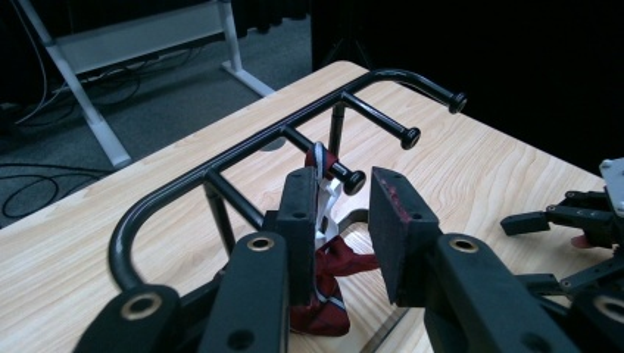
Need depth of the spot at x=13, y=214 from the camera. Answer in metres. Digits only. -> 1.150
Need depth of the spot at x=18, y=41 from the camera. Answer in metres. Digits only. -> 1.360
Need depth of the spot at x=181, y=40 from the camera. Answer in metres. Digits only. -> 1.527
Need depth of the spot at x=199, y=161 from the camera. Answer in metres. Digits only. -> 0.412
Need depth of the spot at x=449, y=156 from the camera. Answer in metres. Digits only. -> 0.421
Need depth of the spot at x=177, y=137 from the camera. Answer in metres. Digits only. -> 1.415
